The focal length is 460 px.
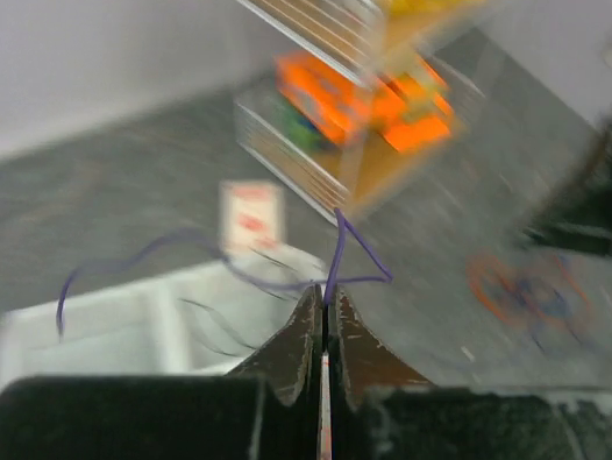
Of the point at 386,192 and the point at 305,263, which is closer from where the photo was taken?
the point at 305,263

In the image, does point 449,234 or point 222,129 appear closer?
point 449,234

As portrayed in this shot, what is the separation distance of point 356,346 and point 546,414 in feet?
0.205

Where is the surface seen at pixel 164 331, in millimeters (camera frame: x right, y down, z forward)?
(-138, 99, 453)

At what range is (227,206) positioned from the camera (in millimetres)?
599

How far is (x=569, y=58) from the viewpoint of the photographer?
0.791 m

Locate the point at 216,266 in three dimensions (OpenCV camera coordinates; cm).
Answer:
(-9.5, 3.9, 49.7)

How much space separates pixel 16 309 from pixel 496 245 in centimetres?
60.7

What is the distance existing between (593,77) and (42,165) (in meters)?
0.893

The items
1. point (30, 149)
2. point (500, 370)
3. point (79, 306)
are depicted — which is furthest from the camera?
point (30, 149)

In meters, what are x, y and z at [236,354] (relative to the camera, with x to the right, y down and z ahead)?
(-0.077, 0.140, 0.516)

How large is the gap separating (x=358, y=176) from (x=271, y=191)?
131 mm

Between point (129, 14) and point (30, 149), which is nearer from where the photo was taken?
point (129, 14)

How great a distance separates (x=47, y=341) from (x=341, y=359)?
52.0 cm

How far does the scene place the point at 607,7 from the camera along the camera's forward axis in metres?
0.706

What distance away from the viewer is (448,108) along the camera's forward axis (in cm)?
75.6

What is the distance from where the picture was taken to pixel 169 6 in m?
0.649

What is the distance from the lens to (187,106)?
732mm

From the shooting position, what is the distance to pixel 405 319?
1.815 feet

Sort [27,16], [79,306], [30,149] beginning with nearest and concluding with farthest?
[79,306] → [27,16] → [30,149]

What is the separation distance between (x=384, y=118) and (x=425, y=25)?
15.0 cm

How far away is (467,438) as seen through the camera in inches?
1.19

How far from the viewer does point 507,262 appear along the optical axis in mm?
603
